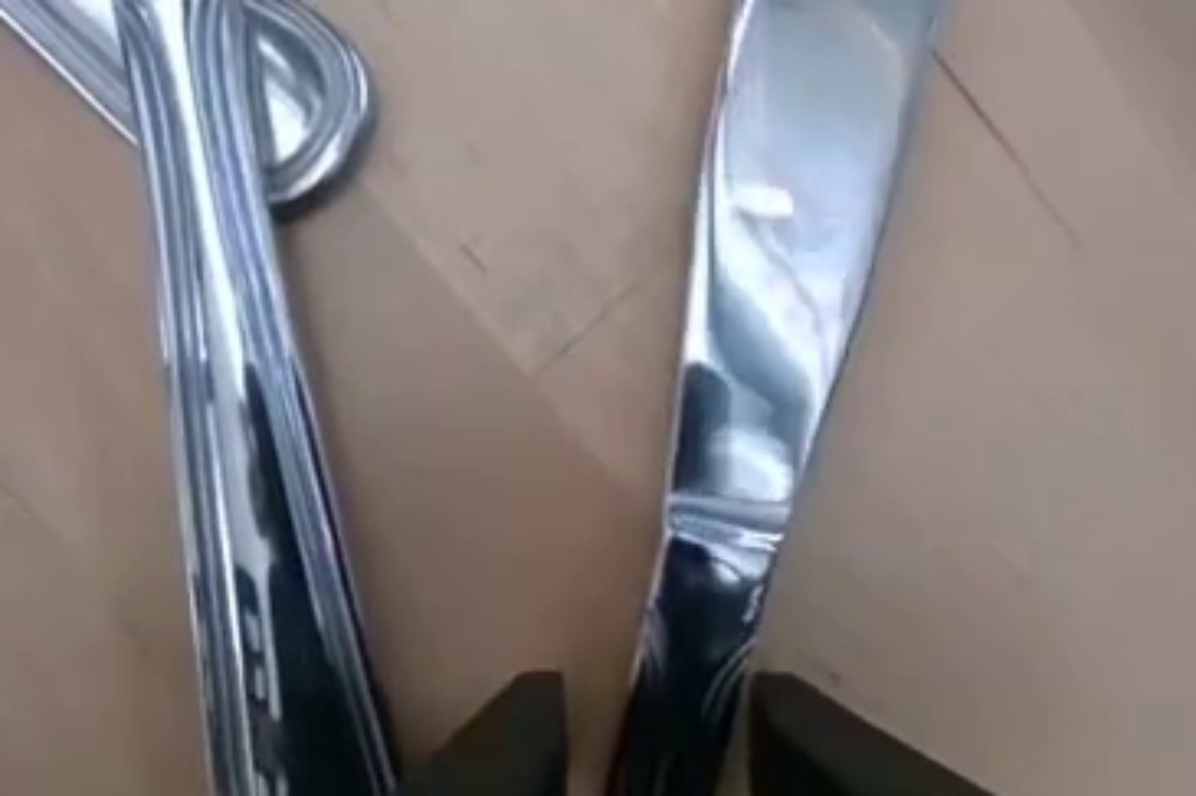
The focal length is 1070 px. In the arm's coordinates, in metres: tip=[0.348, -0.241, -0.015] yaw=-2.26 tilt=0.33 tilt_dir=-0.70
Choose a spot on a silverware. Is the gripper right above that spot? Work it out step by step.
Silverware: at (837, 18)
Spot straight below the gripper: (653, 735)
Gap right in the picture ≈ 0.014 m
Gap up in the picture ≈ 0.066 m
Picture right, in the arm's axes = (cos(yaw), sin(yaw)) = (cos(-2.26), sin(-2.26)) = (-0.636, -0.772)
Picture up, in the arm's axes = (-sin(yaw), cos(yaw)) = (0.772, -0.636)
Move = gap right · picture right + gap up · picture up = 0.014 · (-0.636, -0.772) + 0.066 · (0.772, -0.636) = (0.042, -0.053) m
Target = tip + move = (0.348, -0.241) + (0.042, -0.053) = (0.390, -0.294) m
Distance to move = √(0.042² + (-0.053)²) = 0.068 m
Lined up (within 0.02 m)? 0.068 ≥ 0.02, so no
